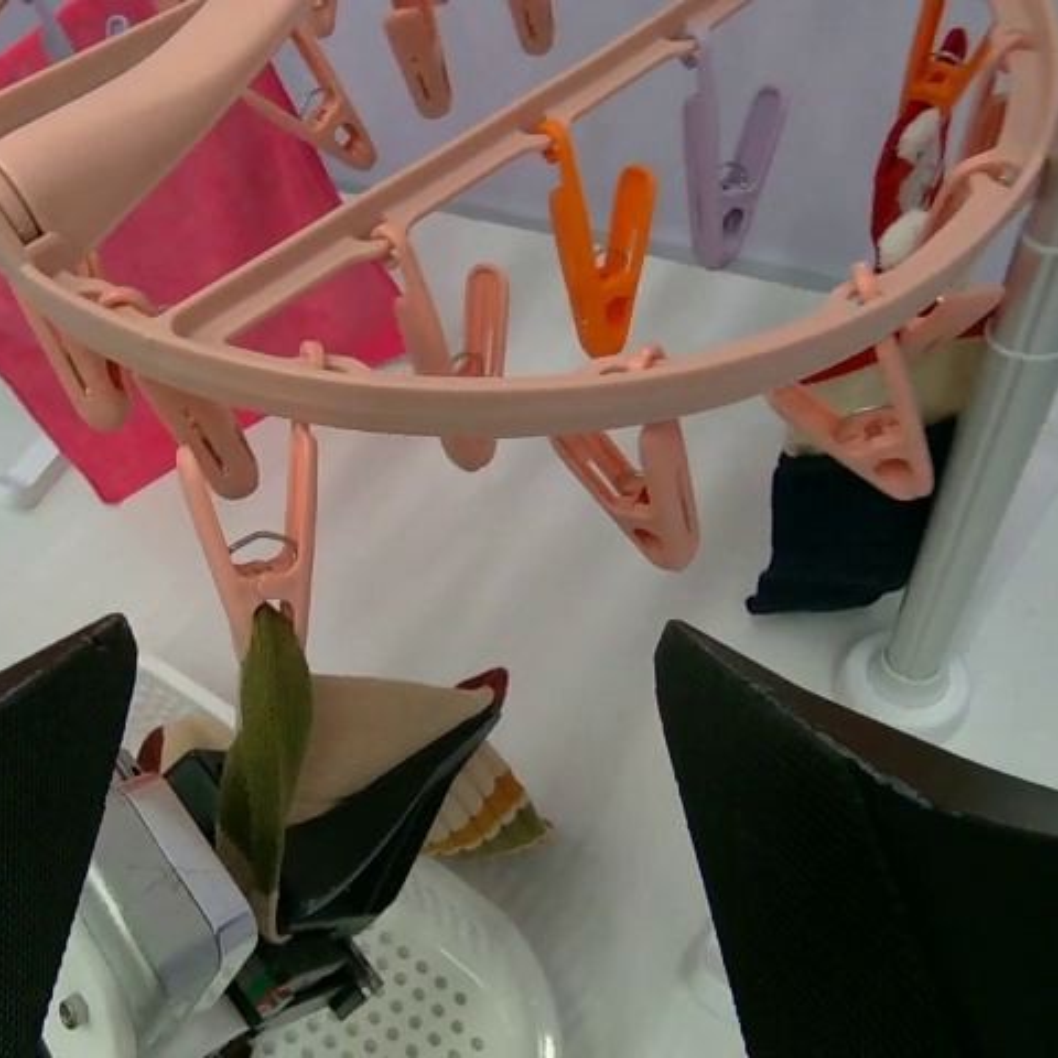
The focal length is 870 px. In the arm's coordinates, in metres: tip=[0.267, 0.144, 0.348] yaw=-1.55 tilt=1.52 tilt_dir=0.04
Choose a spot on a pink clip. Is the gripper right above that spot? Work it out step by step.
Pink clip: pixel (649, 497)
Where the gripper would land: (581, 979)
Offset right in the image ~ 0.051 m
Offset up in the image ~ 0.065 m
Image right, in the arm's axes = (cos(yaw), sin(yaw)) = (cos(-1.55), sin(-1.55)) = (0.021, -1.000)
Image up, in the arm's axes = (-sin(yaw), cos(yaw)) = (1.000, 0.021)
Move = offset right * image right + offset up * image up = 0.051 * (0.021, -1.000) + 0.065 * (1.000, 0.021) = (0.066, -0.050) m
Goal = tip + move = (0.267, 0.144) + (0.066, -0.050) = (0.333, 0.094) m
Length of the move = sqrt(0.066**2 + (-0.050)**2) = 0.083 m
Lined up (within 0.02 m)? 0.083 >= 0.02, so no
